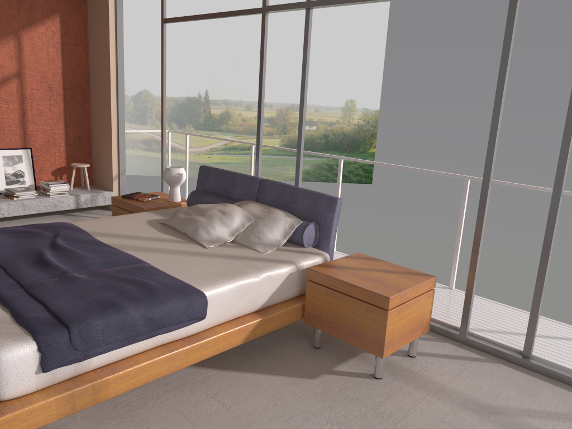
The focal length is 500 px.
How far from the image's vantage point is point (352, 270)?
3.24m

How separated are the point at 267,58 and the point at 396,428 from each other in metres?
21.8

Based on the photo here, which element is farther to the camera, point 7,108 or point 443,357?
point 7,108

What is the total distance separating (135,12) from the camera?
21631 mm

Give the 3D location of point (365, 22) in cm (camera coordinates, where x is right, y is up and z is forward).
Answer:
(364, 885, 2284)

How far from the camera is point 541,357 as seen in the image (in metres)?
3.26

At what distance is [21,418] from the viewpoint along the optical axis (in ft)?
6.82

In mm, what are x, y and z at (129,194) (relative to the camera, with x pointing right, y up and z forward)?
(-1583, 200, 5006)

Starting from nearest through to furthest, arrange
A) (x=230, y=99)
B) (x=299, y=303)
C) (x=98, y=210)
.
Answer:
1. (x=299, y=303)
2. (x=98, y=210)
3. (x=230, y=99)

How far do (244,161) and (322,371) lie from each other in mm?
21042

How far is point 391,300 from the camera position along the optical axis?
2833mm

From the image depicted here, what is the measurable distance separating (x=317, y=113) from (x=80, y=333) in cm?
2212

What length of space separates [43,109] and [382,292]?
5.38 metres

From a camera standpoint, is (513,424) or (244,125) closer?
(513,424)

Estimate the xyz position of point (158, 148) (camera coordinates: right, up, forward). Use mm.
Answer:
(-5955, 3062, 23111)

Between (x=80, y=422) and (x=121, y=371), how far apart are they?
37 centimetres

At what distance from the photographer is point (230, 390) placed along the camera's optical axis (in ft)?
9.23

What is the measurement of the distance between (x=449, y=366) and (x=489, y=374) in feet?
0.79

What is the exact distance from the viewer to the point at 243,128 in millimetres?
23336

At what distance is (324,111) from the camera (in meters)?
23.6

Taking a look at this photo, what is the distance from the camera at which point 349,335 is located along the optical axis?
120 inches

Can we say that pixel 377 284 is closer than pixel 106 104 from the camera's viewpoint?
Yes

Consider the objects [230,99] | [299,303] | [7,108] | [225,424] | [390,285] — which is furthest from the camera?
[230,99]
